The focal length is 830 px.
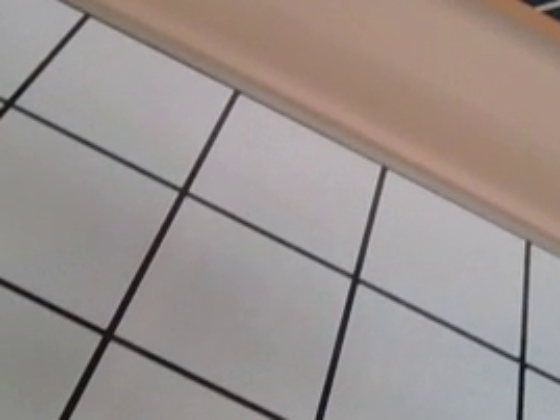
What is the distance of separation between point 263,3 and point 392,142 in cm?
11.7

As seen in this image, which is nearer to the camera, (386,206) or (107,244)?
(107,244)

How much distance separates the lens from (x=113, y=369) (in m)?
0.339

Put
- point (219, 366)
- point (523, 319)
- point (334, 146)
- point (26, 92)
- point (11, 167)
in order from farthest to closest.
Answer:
1. point (334, 146)
2. point (523, 319)
3. point (26, 92)
4. point (11, 167)
5. point (219, 366)

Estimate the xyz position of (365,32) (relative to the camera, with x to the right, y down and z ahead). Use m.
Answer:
(0.049, -0.104, 0.489)

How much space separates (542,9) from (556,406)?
21.2 cm

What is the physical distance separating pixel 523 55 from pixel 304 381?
231mm

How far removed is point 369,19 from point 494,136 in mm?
106

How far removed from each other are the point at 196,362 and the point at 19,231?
9.9cm

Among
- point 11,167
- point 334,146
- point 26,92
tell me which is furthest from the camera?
point 334,146

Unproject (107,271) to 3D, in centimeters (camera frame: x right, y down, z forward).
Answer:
(-7.9, 2.8, 37.1)

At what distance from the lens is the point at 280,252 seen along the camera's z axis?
422mm

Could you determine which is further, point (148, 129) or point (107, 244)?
point (148, 129)

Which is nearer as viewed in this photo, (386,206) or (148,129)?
(148,129)

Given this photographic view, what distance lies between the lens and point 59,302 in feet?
1.145

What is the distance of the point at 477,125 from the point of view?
510 mm

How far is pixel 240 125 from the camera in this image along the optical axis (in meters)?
0.476

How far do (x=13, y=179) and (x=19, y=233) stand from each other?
0.033 meters

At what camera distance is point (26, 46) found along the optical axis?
0.448 meters

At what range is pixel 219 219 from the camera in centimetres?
42.0

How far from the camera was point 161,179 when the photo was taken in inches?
16.63

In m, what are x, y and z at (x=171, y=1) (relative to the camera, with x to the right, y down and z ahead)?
(-0.067, -0.127, 0.503)

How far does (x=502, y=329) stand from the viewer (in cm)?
45.1
